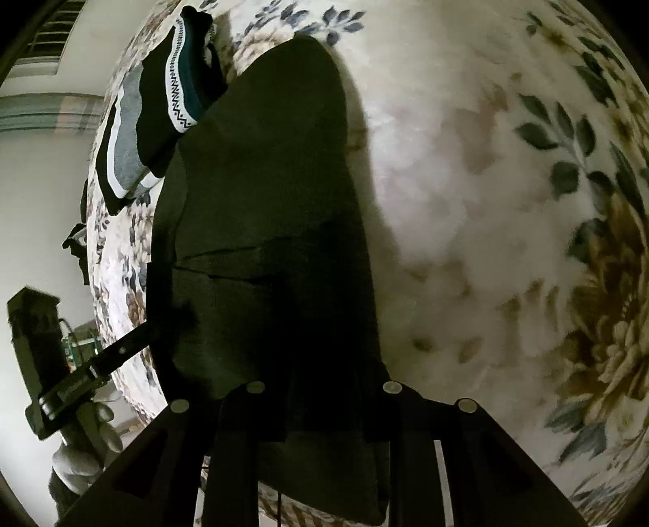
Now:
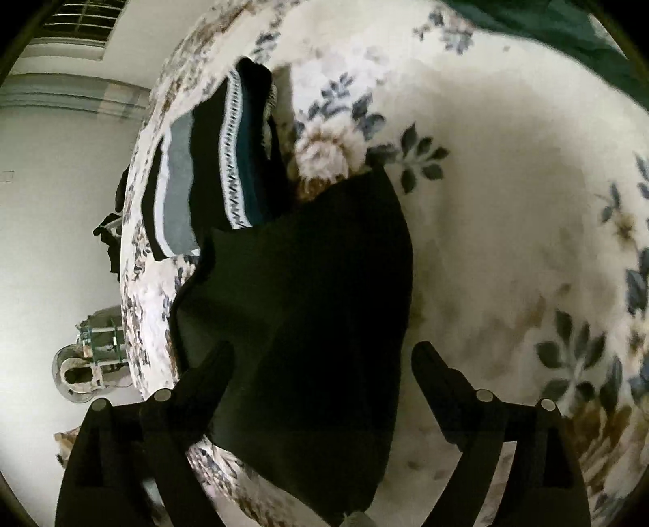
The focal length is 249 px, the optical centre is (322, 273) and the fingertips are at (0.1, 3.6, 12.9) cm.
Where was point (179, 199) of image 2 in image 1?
[128, 133]
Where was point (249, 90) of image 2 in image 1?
[191, 24]
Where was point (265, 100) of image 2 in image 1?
[207, 31]
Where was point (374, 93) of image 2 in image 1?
[298, 1]
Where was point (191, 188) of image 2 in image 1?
[139, 117]
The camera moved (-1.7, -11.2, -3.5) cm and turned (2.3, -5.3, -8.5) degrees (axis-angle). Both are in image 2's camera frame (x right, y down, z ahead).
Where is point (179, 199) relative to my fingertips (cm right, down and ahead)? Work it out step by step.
In image 1: (128, 133)
Lens distortion: too large to triangulate
Depth by eye ≈ 27.2 cm
Right of the camera ≈ -18.4 cm
Down from the camera ≈ -9.5 cm
Offset = (right, down, depth) − fingertips = (-18.4, -9.5, 27.2) − (0.1, 3.6, 12.9) = (-18.5, -13.1, 14.3) cm
Would closing now pinch that exact spot? no
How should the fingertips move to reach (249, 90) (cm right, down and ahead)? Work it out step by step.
In image 1: (191, 24)
Lens distortion: too large to triangulate
Depth by eye ≈ 20.6 cm
Right of the camera ≈ -7.9 cm
Down from the camera ≈ -19.7 cm
Offset = (right, down, depth) − fingertips = (-7.9, -19.7, 20.6) − (0.1, 3.6, 12.9) = (-8.0, -23.3, 7.7) cm
Would closing now pinch that exact spot? no
